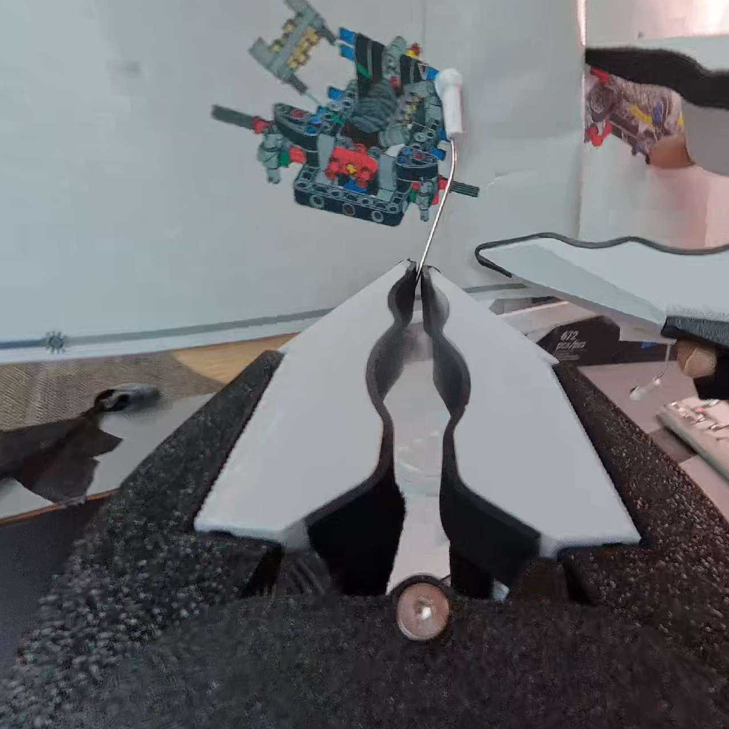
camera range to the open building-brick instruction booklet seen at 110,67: 12.0 cm
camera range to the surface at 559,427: 7.8 cm
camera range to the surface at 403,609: 5.5 cm
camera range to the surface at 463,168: 15.6 cm
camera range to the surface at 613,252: 12.6 cm
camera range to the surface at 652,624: 5.4 cm
